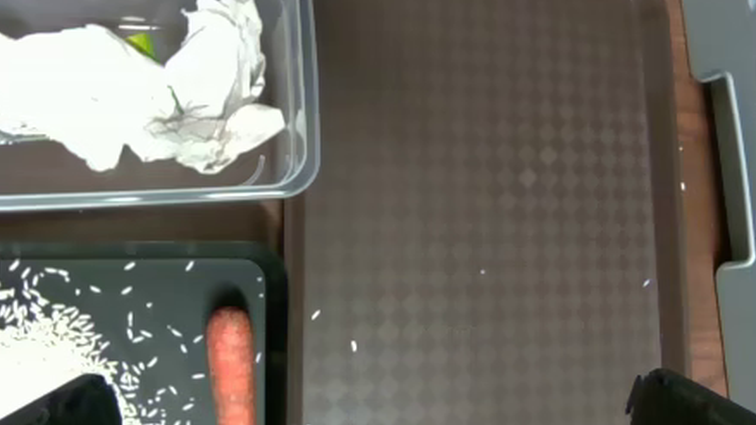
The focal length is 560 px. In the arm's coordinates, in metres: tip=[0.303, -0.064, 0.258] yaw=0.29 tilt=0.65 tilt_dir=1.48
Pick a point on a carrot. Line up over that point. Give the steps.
Carrot: at (226, 329)
Going straight down, the gripper lands at: (248, 314)
Error right in the picture ≈ -0.014 m
Error up in the picture ≈ -0.007 m
Picture right, in the arm's axes = (cos(yaw), sin(yaw)) = (cos(0.29), sin(0.29)) = (0.958, 0.286)
Picture up, in the arm's axes = (-sin(yaw), cos(yaw)) = (-0.286, 0.958)
Move = error right * picture right + error up * picture up = -0.014 * (0.958, 0.286) + (-0.007) * (-0.286, 0.958) = (-0.011, -0.011) m
New position = tip + move = (0.303, -0.064) + (-0.011, -0.011) = (0.292, -0.075) m
Length of the move = sqrt((-0.011)^2 + (-0.011)^2) = 0.016 m
Already lined up (within 0.02 m)? 0.016 < 0.02, so yes
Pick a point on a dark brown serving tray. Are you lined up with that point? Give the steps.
Dark brown serving tray: at (488, 245)
Going straight down, the gripper lands at: (248, 314)
Error right in the picture ≈ 0.166 m
Error up in the picture ≈ 0.049 m
Picture right, in the arm's axes = (cos(yaw), sin(yaw)) = (cos(0.29), sin(0.29)) = (0.958, 0.286)
Picture up, in the arm's axes = (-sin(yaw), cos(yaw)) = (-0.286, 0.958)
Move = error right * picture right + error up * picture up = 0.166 * (0.958, 0.286) + 0.049 * (-0.286, 0.958) = (0.145, 0.094) m
New position = tip + move = (0.303, -0.064) + (0.145, 0.094) = (0.448, 0.030) m
Length of the move = sqrt(0.145^2 + 0.094^2) = 0.173 m
Lined up (within 0.02 m)? 0.173 >= 0.02, so no
